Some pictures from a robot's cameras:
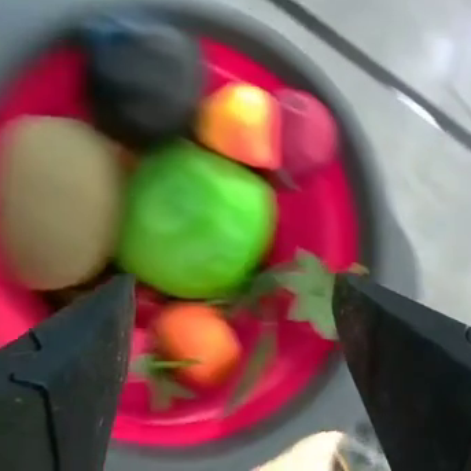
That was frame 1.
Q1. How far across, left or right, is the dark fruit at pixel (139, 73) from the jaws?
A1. Left: 34 mm.

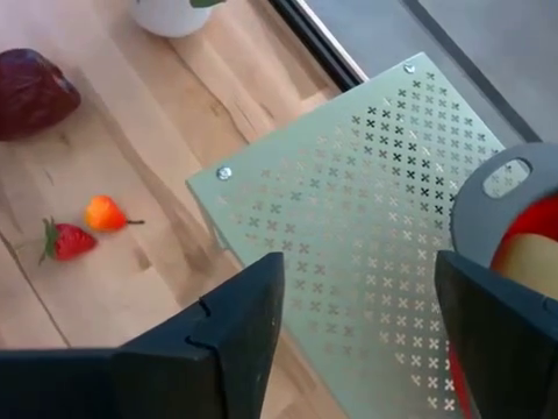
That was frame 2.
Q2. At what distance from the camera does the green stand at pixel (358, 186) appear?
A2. 261 mm.

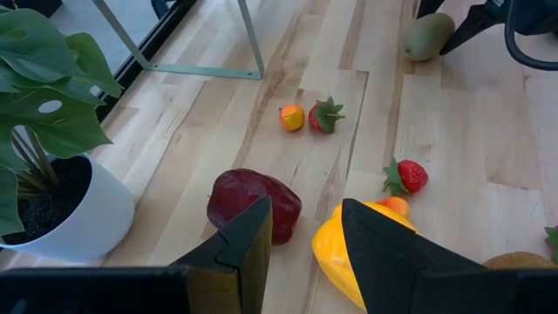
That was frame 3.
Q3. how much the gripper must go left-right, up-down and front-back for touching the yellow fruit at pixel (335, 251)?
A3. Right: 28 mm / down: 75 mm / forward: 71 mm.

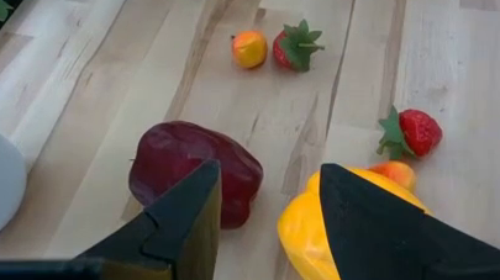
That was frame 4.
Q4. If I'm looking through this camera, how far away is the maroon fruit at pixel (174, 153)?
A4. 241 mm.

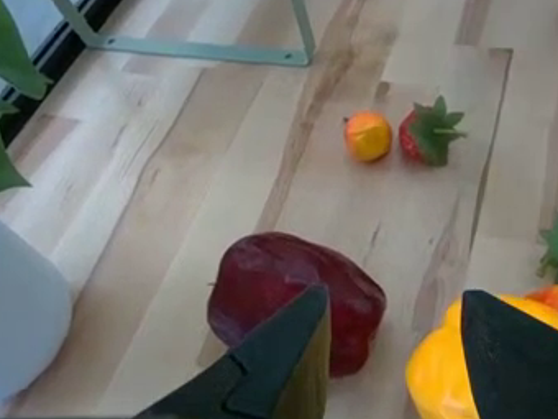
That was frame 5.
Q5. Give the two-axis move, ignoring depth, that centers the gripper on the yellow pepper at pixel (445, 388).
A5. Right: 27 mm / down: 75 mm.

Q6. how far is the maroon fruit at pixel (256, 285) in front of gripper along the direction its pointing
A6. 118 mm.

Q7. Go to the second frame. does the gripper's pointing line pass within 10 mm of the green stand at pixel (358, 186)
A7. No.

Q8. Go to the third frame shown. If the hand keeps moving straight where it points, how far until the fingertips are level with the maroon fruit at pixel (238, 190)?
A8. 121 mm.

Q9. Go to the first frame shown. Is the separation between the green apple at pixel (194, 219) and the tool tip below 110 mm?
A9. Yes.

